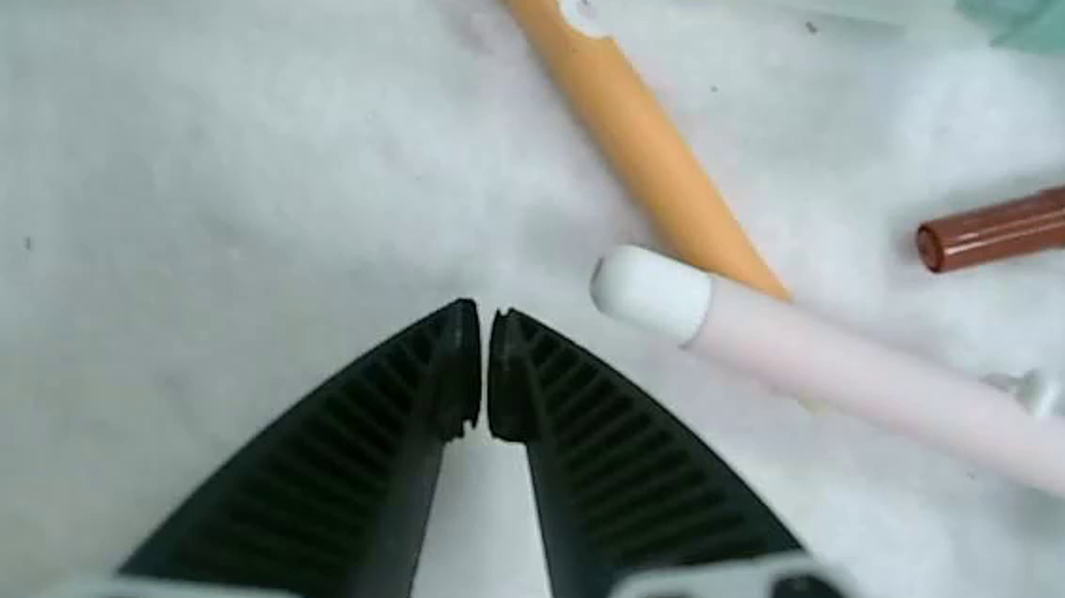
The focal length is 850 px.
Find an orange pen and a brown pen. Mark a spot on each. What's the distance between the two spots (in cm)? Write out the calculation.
Orange pen: pixel (621, 113), depth ≈ 15.3 cm
Brown pen: pixel (1026, 219), depth ≈ 15.5 cm
Gap across the image ≈ 7.6 cm
Depth gap = 15.5 - 15.3 = 0.2 cm
Straight-line distance = sqrt(gap across the image^2 + depth gap^2) = sqrt(7.6^2 + 0.2^2) = 7.6 cm
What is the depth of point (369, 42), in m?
0.16
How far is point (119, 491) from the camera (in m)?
0.16
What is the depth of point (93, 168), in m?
0.16
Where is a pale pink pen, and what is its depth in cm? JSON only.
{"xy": [847, 371], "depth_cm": 14.4}
